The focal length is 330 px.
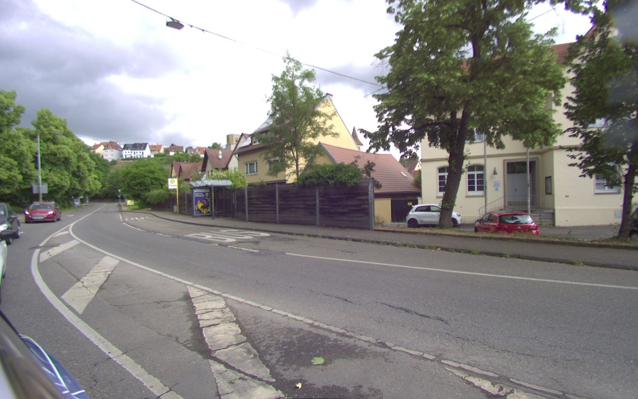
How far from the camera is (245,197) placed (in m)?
20.0

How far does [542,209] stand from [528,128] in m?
9.12

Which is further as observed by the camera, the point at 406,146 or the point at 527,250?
the point at 406,146

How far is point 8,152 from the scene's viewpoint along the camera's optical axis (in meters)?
33.9

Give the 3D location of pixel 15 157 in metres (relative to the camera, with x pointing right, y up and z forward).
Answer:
(-32.23, 4.28, 35.81)

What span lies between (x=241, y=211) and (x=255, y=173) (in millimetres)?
16348

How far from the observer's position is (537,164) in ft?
72.0

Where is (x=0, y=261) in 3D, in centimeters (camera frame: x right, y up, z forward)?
(-473, -93, 500)

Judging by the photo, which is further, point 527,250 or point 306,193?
point 306,193

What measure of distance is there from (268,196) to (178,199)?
1824 centimetres

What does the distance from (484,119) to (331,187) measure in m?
7.02

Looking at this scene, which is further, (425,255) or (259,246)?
(259,246)

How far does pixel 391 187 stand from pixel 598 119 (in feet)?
72.3

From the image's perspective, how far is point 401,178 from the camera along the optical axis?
117 ft

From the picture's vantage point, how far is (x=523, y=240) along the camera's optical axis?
954cm

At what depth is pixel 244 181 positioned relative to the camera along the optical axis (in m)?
25.4

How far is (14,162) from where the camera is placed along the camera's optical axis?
3366 centimetres

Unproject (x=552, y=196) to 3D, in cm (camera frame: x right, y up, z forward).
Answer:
(1463, 13, 2037)

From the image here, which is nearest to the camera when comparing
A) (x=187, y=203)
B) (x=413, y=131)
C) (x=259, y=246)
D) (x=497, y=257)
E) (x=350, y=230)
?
(x=497, y=257)

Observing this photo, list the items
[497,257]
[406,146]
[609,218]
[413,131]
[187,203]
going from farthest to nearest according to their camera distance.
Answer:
[187,203], [609,218], [413,131], [406,146], [497,257]

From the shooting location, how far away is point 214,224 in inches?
745

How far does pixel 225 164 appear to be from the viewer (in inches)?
2260

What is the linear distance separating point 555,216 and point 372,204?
13.7m
